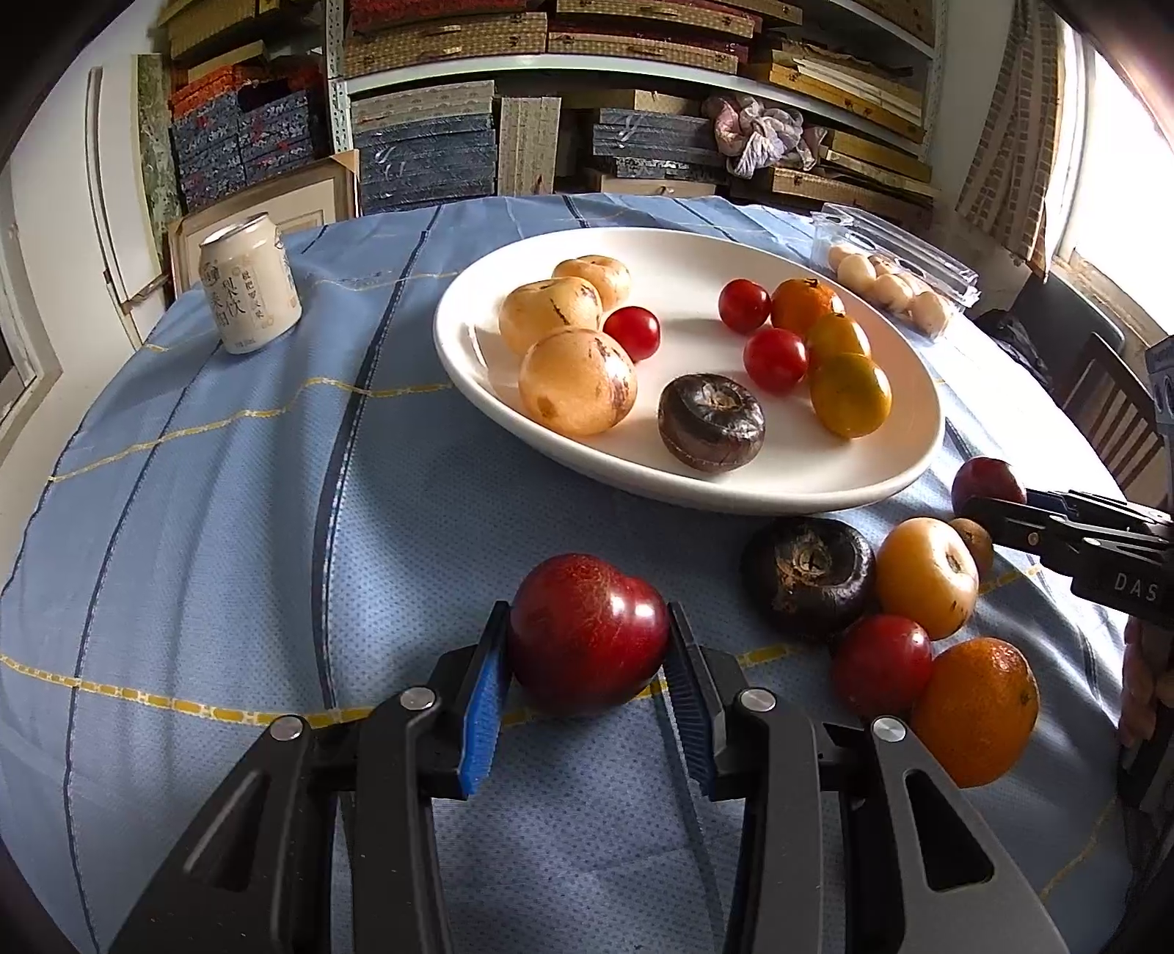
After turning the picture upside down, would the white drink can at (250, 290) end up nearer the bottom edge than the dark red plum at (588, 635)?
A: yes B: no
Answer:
A
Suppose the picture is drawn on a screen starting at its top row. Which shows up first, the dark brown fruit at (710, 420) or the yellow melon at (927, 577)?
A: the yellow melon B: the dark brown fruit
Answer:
B
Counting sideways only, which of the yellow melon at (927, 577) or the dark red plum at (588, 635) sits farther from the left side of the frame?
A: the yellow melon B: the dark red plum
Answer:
A
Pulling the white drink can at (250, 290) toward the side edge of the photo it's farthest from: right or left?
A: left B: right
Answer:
B
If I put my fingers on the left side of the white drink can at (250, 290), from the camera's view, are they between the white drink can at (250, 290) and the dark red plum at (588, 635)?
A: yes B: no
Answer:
B
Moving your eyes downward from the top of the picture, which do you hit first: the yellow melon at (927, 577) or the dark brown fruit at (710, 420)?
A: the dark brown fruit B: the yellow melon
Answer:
A
